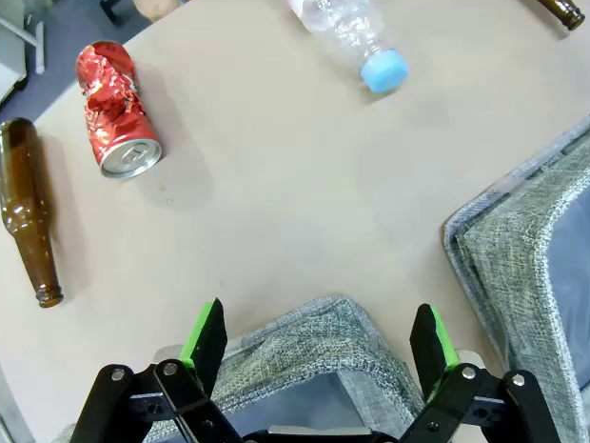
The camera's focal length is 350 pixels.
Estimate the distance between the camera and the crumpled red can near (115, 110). 23.4 cm
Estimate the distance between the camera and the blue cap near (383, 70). 21.5 cm
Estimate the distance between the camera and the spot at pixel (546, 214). 11.6 cm
